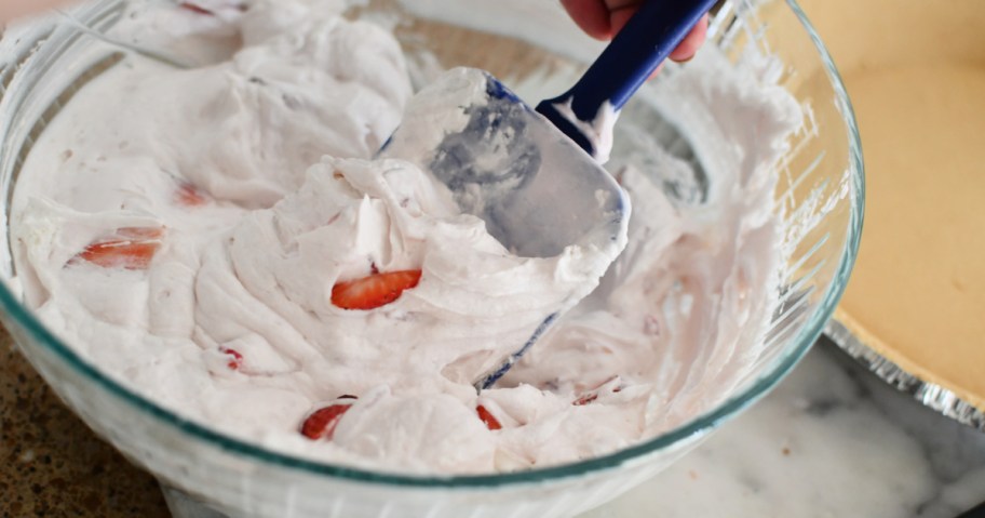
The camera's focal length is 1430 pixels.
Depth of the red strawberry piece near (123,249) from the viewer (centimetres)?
Around 39.8 cm.

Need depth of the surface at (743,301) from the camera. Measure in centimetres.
About 42.8 cm from the camera.

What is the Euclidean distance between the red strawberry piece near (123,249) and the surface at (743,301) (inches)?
Around 7.1 in.

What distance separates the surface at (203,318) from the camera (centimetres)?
Depth: 39.0 cm.

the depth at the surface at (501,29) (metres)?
About 0.492 m.

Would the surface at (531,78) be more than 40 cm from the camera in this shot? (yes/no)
Yes.

